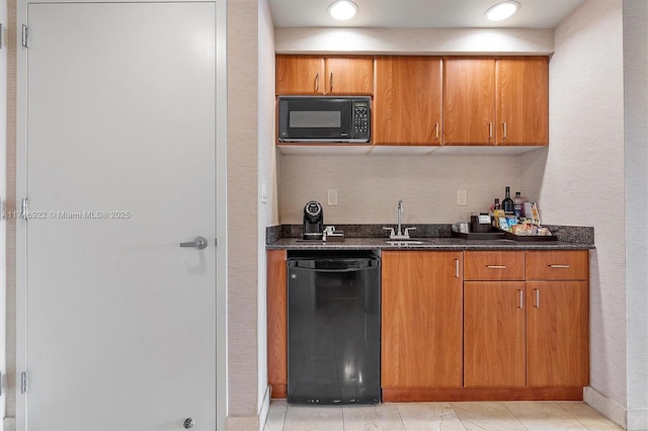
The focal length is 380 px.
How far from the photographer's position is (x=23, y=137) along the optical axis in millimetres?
1832

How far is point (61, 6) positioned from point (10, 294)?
1400 mm

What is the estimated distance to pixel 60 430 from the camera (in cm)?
186

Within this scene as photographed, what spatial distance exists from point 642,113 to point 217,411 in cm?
258

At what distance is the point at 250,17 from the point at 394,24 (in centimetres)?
104

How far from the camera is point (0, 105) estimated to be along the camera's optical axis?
1.81 metres

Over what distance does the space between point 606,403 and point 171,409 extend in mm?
2253

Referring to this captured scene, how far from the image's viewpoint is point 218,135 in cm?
184

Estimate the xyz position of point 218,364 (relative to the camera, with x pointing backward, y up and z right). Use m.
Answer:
(-1.85, -0.72, -0.51)

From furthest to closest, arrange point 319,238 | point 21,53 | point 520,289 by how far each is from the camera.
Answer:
point 319,238 > point 520,289 > point 21,53

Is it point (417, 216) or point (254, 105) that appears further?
point (417, 216)

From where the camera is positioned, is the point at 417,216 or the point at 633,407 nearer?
the point at 633,407

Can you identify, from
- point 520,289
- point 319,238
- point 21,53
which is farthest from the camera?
point 319,238

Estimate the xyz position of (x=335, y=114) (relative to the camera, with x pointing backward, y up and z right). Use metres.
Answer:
(-2.50, 0.65, 0.08)

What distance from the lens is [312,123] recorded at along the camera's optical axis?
8.21ft

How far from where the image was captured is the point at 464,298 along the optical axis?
2178mm

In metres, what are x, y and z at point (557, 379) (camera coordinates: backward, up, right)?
(-2.18, -0.93, 1.32)

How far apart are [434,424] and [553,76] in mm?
2251

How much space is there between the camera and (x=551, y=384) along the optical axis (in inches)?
86.0

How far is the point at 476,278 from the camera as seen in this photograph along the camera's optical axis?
7.15 feet

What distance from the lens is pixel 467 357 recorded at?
7.14 feet

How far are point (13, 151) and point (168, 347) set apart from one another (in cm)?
119
